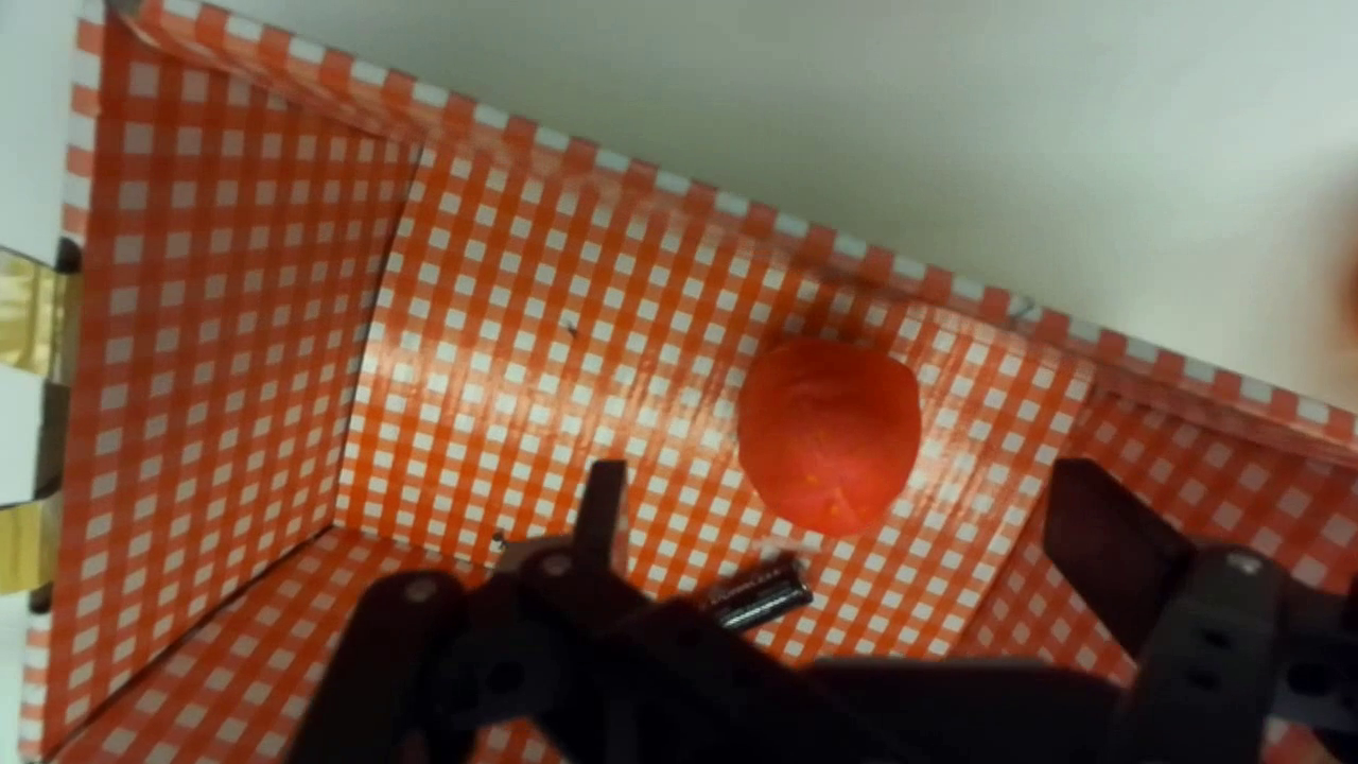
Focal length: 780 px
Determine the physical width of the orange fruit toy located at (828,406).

5 centimeters.

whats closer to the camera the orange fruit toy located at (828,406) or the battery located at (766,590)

The orange fruit toy.

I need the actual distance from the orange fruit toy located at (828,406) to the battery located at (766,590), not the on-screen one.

8 centimeters.

